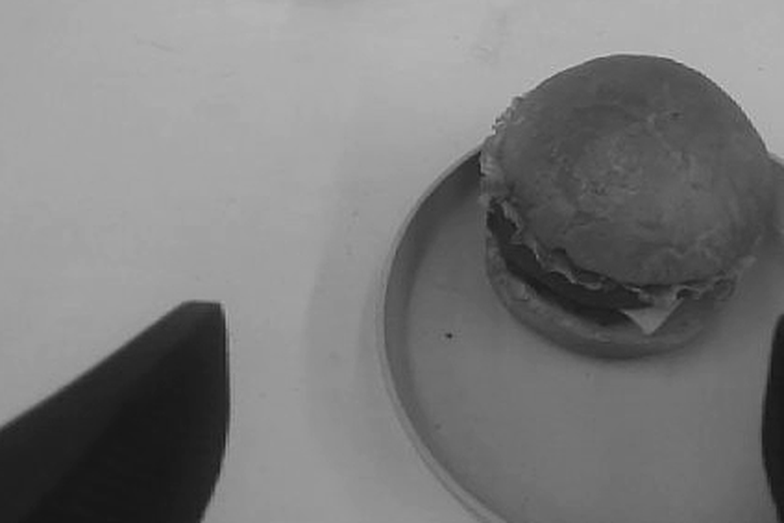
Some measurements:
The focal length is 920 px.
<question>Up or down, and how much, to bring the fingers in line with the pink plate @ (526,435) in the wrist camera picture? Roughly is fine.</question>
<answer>down: 161 mm</answer>
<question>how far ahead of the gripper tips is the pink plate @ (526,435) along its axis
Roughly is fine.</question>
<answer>187 mm</answer>
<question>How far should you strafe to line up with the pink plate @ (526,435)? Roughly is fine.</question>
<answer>right: 11 mm</answer>
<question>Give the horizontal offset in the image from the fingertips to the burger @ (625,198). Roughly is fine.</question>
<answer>right: 47 mm</answer>
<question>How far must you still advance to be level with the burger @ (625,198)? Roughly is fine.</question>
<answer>198 mm</answer>
